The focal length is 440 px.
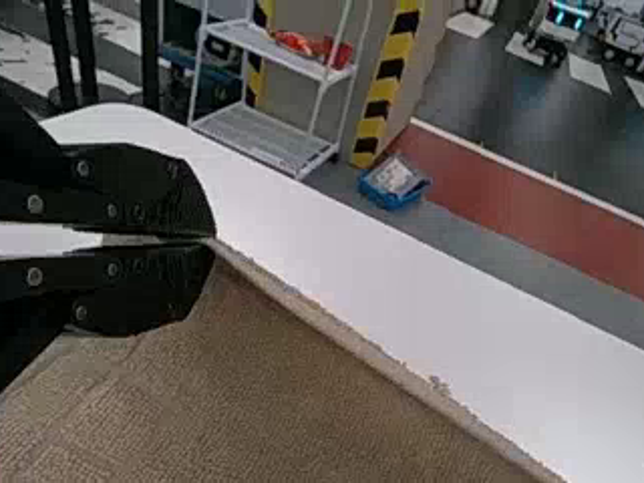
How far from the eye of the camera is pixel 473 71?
14.004 feet

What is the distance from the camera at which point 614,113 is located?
439.7cm

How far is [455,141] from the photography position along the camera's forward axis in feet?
8.925

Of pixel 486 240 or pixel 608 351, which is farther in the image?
pixel 486 240

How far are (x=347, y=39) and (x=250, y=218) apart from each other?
1.674 m

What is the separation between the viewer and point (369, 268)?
1.111 feet

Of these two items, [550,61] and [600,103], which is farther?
[550,61]

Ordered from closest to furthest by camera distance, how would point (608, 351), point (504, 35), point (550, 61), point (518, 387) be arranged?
point (518, 387)
point (608, 351)
point (550, 61)
point (504, 35)

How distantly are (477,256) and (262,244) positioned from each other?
163.0 centimetres

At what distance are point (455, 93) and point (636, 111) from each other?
287.5 cm

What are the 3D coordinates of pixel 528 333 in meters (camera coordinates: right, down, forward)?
(0.158, 0.070, 0.321)

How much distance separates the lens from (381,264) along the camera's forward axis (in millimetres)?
345

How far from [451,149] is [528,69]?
324.0 cm

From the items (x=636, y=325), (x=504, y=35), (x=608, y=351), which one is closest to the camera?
(x=608, y=351)

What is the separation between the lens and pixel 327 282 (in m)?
0.317

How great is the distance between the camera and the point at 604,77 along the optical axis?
5.892 m

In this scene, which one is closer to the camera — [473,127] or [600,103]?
[473,127]

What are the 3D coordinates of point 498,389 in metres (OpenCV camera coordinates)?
(0.115, 0.097, 0.275)

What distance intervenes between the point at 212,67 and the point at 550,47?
5.495 meters

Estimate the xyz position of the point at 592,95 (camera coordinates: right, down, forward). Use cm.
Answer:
(315.8, -170.9, 479.6)

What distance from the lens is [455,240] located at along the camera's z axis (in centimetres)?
186.2

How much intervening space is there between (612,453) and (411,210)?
1.753 meters

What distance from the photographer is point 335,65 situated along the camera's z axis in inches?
67.44
